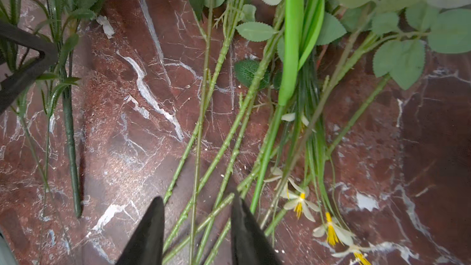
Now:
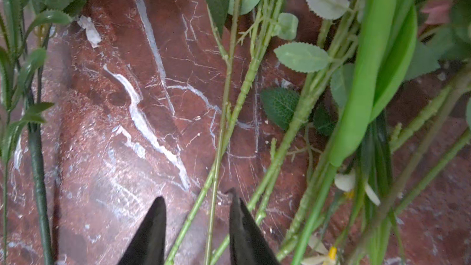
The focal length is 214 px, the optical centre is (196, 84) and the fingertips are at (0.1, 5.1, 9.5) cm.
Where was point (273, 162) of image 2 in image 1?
[241, 110]
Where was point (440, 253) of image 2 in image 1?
[372, 177]
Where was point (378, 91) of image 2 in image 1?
[302, 48]
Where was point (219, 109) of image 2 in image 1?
[203, 78]
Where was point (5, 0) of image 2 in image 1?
[52, 1]
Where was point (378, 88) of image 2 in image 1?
[301, 45]
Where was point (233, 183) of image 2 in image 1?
[216, 133]
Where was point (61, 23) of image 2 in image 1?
[87, 18]
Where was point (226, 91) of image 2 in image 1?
[206, 61]
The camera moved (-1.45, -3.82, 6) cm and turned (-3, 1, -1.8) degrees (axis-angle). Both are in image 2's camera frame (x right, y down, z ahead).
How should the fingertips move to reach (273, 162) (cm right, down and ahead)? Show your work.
In image 1: (241, 110)
Lens distortion: small
With the camera's turn undone = (241, 110) rotated by (3, -1, 1.8) degrees = (236, 100)
Shift in y = 100 - 162 = -62 px
Pixels from centre = 100 - 84 = 16 px
Depth = (focal length * move down - pixels from centre * move ahead) / shift = (214 * (-3.82) - 16 * 6) / (-62) = (-817.48 - 96) / (-62) = -913.48 / (-62) = 14.7 cm
Right of the camera: about 5.3 cm
Down from the camera: about 5.0 cm
From the fingertips = (right, down, depth) - fingertips = (5.3, 5.0, 14.7) - (0.1, 5.1, 9.5) = (5.2, -0.1, 5.2) cm
Is that point where the fingertips would close? no
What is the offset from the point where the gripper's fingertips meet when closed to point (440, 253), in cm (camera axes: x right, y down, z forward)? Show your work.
In image 1: (372, 177)
Lens distortion: small
With the camera's turn undone = (372, 177) rotated by (3, -1, 1.8) degrees = (359, 168)
Shift in y = 168 - 253 = -85 px
Pixels from centre = 168 - 84 = 84 px
Depth = (focal length * move down - pixels from centre * move ahead) / shift = (214 * (-3.82) - 84 * 6) / (-85) = (-817.48 - 504) / (-85) = -1321.48 / (-85) = 15.5 cm
Right of the camera: about 17.8 cm
Down from the camera: about 11.4 cm
From the fingertips = (right, down, depth) - fingertips = (17.8, 11.4, 15.5) - (0.1, 5.1, 9.5) = (17.7, 6.3, 6.0) cm
Is that point where the fingertips would close? no
